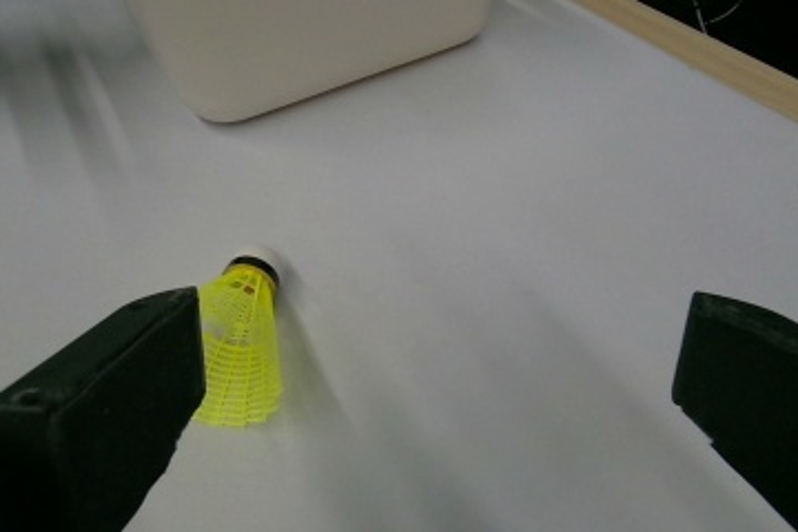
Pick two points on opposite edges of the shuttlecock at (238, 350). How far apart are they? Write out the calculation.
Real size ~ 7.8 cm
Edges: (236, 427), (242, 252)
Size in the image = sqrt((242 - 236)**2 + (427 - 252)**2) = 175 px
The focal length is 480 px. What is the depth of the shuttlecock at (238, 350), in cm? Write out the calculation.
Depth = focal length * real size / size in the image = 480 * 7.8 / 175 = 21.4 cm
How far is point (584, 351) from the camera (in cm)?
22.4
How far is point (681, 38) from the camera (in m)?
0.431
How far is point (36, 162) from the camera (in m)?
0.302
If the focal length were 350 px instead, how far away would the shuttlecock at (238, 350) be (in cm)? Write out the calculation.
Depth = focal length * real size / size in the image = 350 * 7.8 / 175 = 15.6 cm
